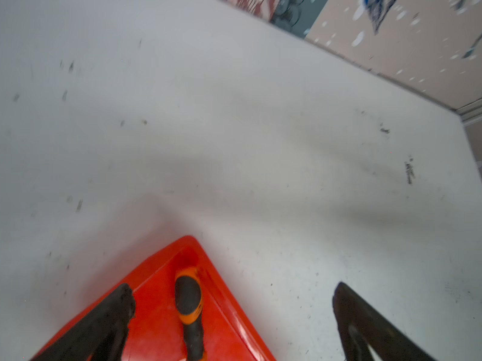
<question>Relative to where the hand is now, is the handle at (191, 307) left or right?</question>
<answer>That's left.</answer>
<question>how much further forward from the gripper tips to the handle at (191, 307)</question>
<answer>5.3 centimetres or so.</answer>
